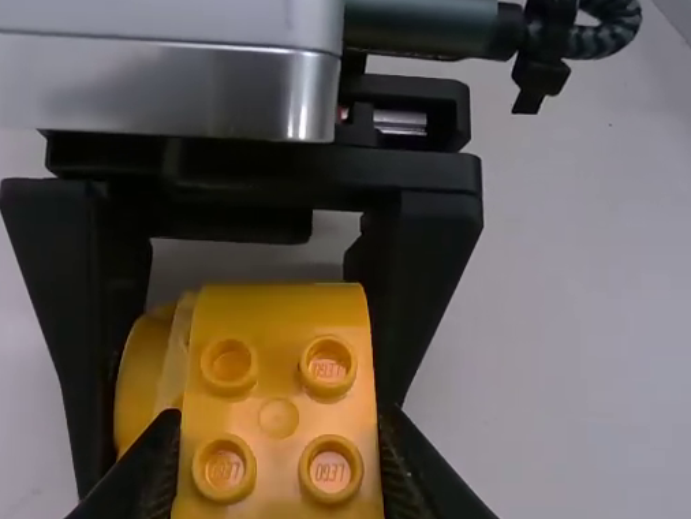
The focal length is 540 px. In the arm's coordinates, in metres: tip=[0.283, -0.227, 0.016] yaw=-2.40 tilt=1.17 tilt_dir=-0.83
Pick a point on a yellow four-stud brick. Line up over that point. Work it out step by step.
Yellow four-stud brick: at (279, 417)
Spot straight below the gripper: (283, 436)
Gap right in the image ≈ -0.001 m
Gap up in the image ≈ -0.001 m
Image right, in the arm's axes = (cos(yaw), sin(yaw)) = (cos(-2.40), sin(-2.40)) = (-0.737, -0.675)
Image up, in the arm's axes = (-sin(yaw), cos(yaw)) = (0.675, -0.737)
Move = gap right · image right + gap up · image up = -0.001 · (-0.737, -0.675) + (-0.001) · (0.675, -0.737) = (0.000, 0.001) m
Goal = tip + move = (0.283, -0.227) + (0.000, 0.001) = (0.283, -0.226) m
Distance to move = √(0.000² + 0.001²) = 0.001 m
Lined up before moving (within 0.02 m)? 0.001 < 0.02, so yes
